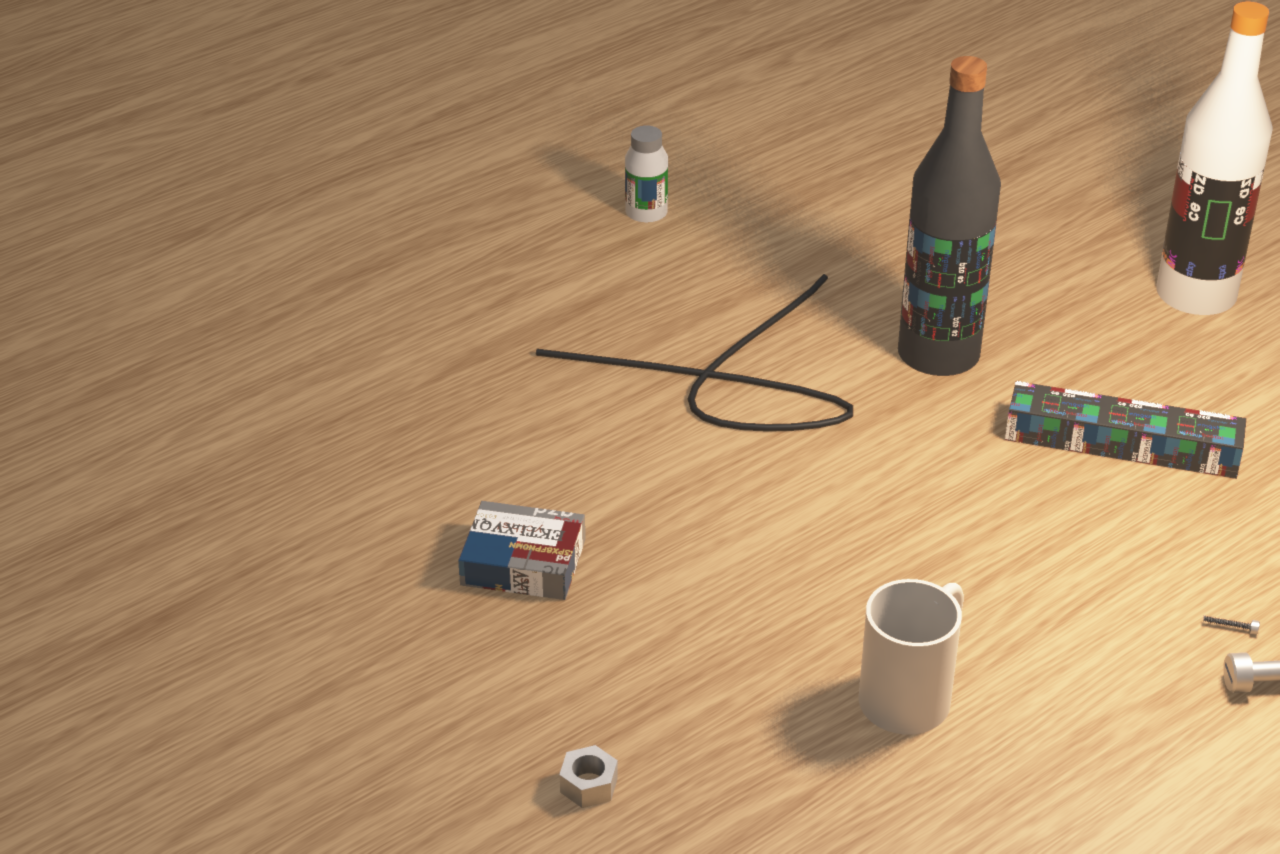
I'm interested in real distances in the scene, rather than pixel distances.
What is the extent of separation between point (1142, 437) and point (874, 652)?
39.7 cm

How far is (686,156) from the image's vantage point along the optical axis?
2.309 m

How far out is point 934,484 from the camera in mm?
1913

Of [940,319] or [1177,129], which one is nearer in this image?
[940,319]

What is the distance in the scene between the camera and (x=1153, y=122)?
2.357 m

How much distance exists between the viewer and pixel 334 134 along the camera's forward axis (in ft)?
7.687

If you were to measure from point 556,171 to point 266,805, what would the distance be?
2.835 feet

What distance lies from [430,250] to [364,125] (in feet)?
0.800

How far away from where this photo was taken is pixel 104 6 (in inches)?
100.51

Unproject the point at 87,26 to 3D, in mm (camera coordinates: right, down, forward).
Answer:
(-623, -451, 2518)

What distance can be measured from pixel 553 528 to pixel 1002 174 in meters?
0.719

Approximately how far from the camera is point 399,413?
198.8cm

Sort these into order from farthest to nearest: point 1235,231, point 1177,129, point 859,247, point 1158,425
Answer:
point 1177,129
point 859,247
point 1235,231
point 1158,425

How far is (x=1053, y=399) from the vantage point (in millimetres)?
1944

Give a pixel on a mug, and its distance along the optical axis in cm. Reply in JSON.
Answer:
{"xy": [907, 670], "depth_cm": 164.8}

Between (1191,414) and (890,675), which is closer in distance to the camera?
(890,675)

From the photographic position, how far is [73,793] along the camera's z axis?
1.649m

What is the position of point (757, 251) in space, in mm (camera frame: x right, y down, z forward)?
(115, -171, 2178)
